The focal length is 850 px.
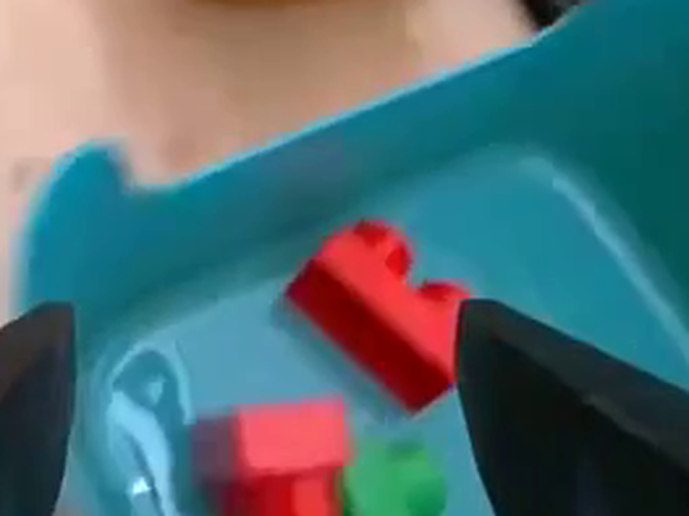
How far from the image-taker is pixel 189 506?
0.910ft

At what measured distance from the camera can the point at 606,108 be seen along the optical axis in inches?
13.82

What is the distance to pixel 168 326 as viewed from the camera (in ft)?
0.972

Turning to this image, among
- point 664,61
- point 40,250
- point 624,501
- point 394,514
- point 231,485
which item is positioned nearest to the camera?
point 624,501

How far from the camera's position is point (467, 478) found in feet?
1.042

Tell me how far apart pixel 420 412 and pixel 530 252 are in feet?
0.292

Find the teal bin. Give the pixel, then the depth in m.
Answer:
[598,161], 0.373 m

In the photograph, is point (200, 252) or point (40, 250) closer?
point (40, 250)

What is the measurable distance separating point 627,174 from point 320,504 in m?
0.203

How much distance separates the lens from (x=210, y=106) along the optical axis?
33.8cm

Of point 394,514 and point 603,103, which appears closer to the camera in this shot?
point 394,514

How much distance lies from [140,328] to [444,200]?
0.136 meters

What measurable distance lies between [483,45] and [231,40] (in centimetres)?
11.8

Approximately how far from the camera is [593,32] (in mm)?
315

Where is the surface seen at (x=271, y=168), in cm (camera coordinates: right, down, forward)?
(-2.3, -2.8, 26.4)

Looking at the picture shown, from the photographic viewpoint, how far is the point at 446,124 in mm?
322

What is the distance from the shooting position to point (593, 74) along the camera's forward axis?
33.4 cm

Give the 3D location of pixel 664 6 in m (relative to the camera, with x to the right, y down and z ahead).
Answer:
(0.107, -0.086, 0.308)
